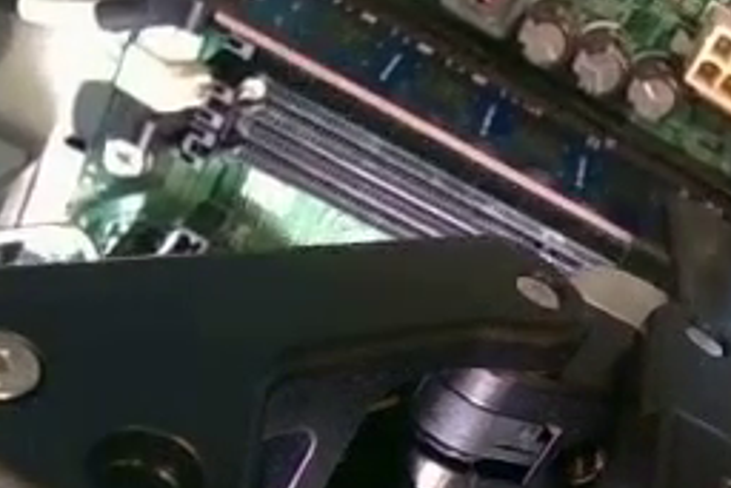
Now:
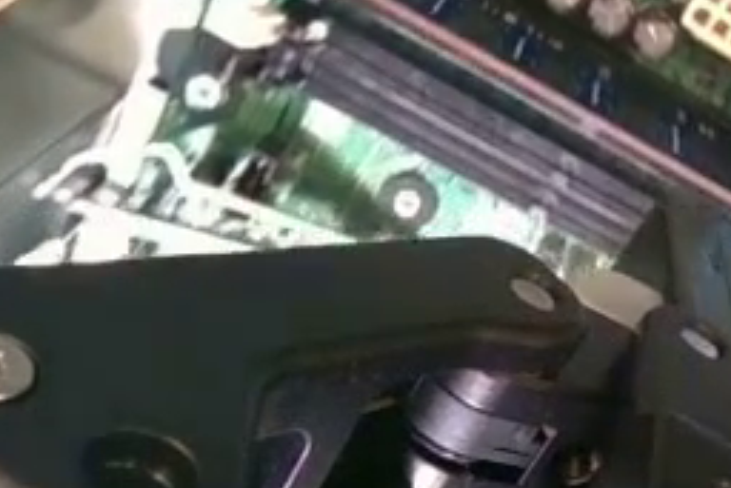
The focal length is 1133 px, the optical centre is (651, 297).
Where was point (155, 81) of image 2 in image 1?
[72, 140]
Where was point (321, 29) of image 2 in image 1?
[257, 87]
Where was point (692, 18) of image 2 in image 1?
[697, 74]
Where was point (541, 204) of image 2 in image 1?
hidden
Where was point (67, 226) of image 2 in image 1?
out of view
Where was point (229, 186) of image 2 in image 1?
hidden
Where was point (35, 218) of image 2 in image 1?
out of view
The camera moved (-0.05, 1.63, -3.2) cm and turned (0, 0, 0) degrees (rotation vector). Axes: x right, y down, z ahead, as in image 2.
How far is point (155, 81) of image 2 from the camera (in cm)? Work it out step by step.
Same point in image 1: (72, 140)
Lens distortion: small
Without the rotation = (72, 140) rotated by (0, 0, 0) degrees = (72, 140)
Parallax in x = 72 - 155 = -83 px
Pixels from centre = 72 - 651 = -579 px
Depth = (focal length × move right - pixels from centre × move ahead) / parallax = (1133 × (-0.05) - (-579) × (-3.2)) / (-83) = (-56.65 - 1852.8) / (-83) = -1909.45 / (-83) = 23.0 cm
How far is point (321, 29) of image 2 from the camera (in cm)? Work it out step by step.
Same point in image 1: (257, 87)
Lens distortion: small
Without the rotation = (257, 87) rotated by (0, 0, 0) degrees = (257, 87)
Parallax in x = 257 - 321 = -64 px
Pixels from centre = 257 - 651 = -394 px
Depth = (focal length × move right - pixels from centre × move ahead) / parallax = (1133 × (-0.05) - (-394) × (-3.2)) / (-64) = (-56.65 - 1260.8) / (-64) = -1317.45 / (-64) = 20.6 cm
